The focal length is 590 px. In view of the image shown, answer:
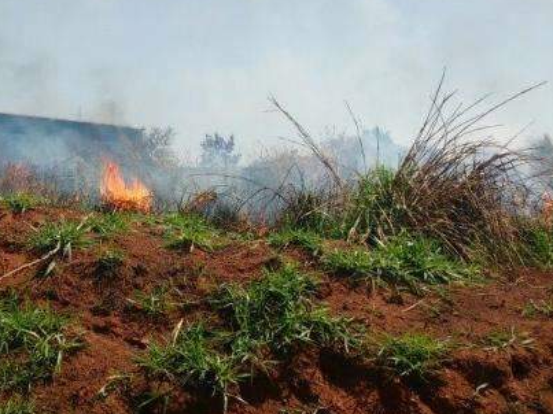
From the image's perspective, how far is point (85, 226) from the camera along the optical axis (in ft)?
13.1

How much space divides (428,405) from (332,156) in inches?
165

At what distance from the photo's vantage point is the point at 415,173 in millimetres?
5665

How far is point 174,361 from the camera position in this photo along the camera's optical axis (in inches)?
110

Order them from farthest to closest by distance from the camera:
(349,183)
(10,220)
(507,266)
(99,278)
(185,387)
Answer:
(349,183)
(507,266)
(10,220)
(99,278)
(185,387)

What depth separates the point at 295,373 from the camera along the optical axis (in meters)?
2.81

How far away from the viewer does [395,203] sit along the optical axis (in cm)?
530

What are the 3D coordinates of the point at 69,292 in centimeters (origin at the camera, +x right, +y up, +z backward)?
(-119, -49, -339)

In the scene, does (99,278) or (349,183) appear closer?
(99,278)

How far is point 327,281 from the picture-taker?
137 inches

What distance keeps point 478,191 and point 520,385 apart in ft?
10.3

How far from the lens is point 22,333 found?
9.80 ft

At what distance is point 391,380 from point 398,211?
8.68ft

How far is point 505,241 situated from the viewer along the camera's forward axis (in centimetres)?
525

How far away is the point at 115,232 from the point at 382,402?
216 centimetres

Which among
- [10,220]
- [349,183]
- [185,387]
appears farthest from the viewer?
[349,183]

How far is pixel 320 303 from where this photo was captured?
3.21m

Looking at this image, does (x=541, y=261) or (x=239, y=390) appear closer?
(x=239, y=390)

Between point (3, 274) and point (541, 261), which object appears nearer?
point (3, 274)

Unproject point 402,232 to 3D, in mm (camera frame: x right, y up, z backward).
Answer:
(1023, -206, -4827)

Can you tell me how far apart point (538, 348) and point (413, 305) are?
2.32 feet

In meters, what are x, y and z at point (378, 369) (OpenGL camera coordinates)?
(0.48, -0.77, -2.81)

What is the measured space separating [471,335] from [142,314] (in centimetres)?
175
